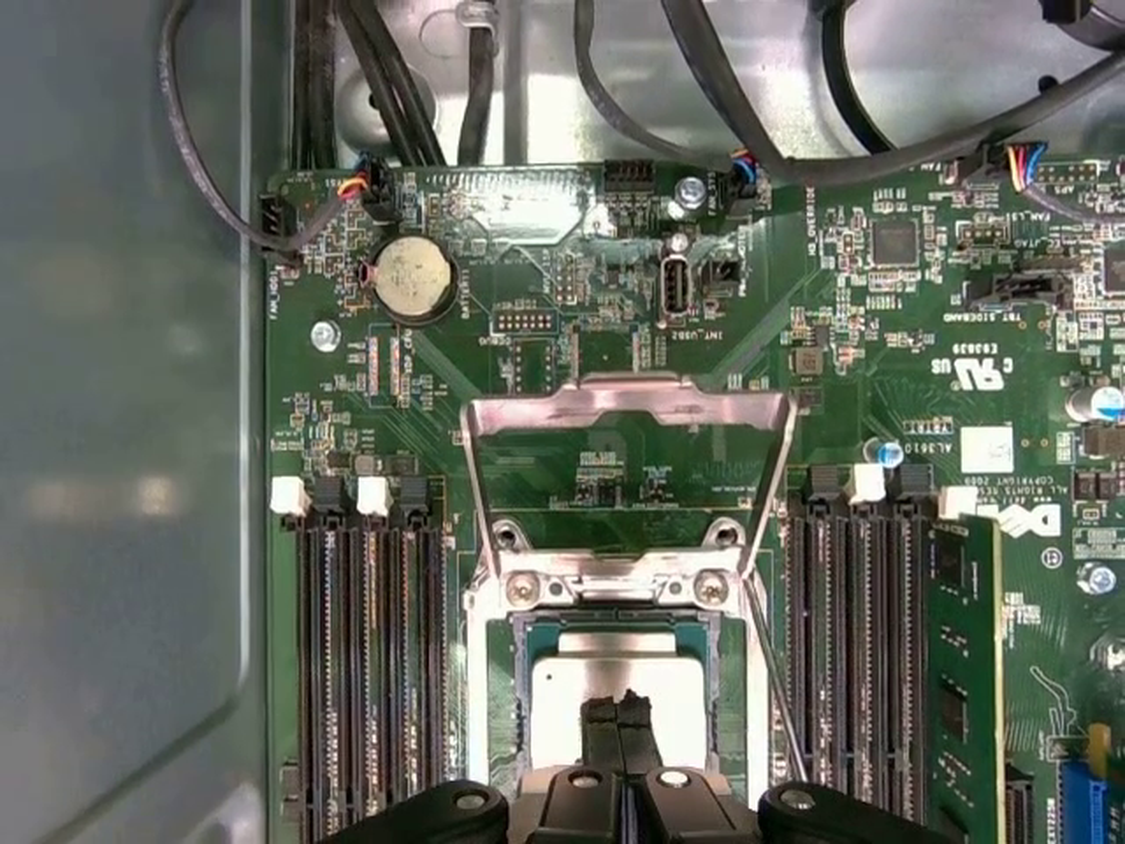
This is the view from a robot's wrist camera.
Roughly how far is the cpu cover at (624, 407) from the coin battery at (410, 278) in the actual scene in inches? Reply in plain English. The distance is about 3.0 in.
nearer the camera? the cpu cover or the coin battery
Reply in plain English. the cpu cover
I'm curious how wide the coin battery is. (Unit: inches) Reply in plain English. That'd be about 1.0 in.
